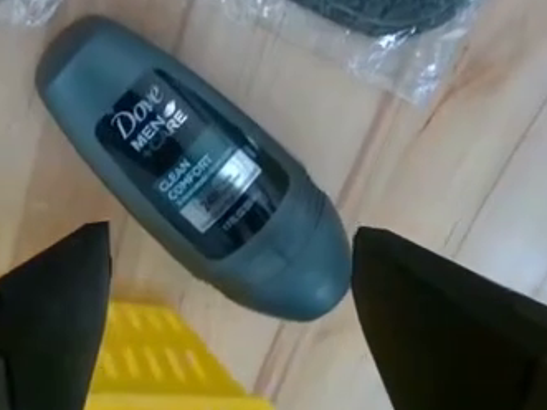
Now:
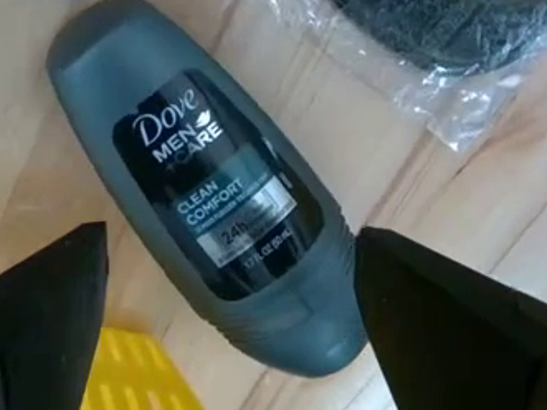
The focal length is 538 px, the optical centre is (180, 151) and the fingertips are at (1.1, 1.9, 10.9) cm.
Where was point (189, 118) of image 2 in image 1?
[158, 110]
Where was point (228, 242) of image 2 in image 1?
[207, 209]
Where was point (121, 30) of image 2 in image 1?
[90, 45]
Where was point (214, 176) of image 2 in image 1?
[185, 155]
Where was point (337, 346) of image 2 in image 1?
[322, 289]
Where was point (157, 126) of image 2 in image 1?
[132, 121]
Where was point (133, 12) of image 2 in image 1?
[98, 29]
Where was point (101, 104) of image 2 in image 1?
[83, 109]
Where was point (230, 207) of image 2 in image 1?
[203, 180]
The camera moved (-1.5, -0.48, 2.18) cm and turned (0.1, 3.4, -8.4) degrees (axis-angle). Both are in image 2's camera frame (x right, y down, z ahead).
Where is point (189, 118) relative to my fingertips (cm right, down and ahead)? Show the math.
Same point in image 1: (158, 110)
Lens distortion: small
Corrected for the turn = (158, 110) rotated by (-0.1, -3.4, 8.4) degrees = (132, 106)
Parallax in x = 132 - 189 = -57 px
Pixels from centre = 132 - 180 = -48 px
Depth = (focal length · move right - pixels from centre · move ahead) / parallax = (538 · (-1.5) - (-48) · 2.18) / (-57) = (-807 - (-104.64)) / (-57) = -702.36 / (-57) = 12.3 cm
Right of the camera = (x - centre x) · depth / focal length = (189 - 180) · 12.3 / 538 = 0.2 cm
Down from the camera = (y - centre y) · depth / focal length = (118 - 151) · 12.3 / 538 = -0.8 cm
Offset = (right, down, depth) - fingertips = (0.2, -0.8, 12.3) - (1.1, 1.9, 10.9) = (-0.9, -2.7, 1.4) cm
Between the fingers? no
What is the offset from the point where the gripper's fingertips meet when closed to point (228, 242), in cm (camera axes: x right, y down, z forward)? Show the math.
Same point in image 1: (207, 209)
Lens distortion: small
Corrected for the turn = (207, 209) rotated by (-0.1, -3.4, 8.4) degrees = (166, 211)
Parallax in x = 166 - 228 = -62 px
Pixels from centre = 166 - 180 = -14 px
Depth = (focal length · move right - pixels from centre · move ahead) / parallax = (538 · (-1.5) - (-14) · 2.18) / (-62) = (-807 - (-30.52)) / (-62) = -776.48 / (-62) = 12.5 cm
Right of the camera = (x - centre x) · depth / focal length = (228 - 180) · 12.5 / 538 = 1.1 cm
Down from the camera = (y - centre y) · depth / focal length = (242 - 151) · 12.5 / 538 = 2.1 cm
Offset = (right, down, depth) - fingertips = (1.1, 2.1, 12.5) - (1.1, 1.9, 10.9) = (0.0, 0.2, 1.6) cm
Between the fingers? maybe
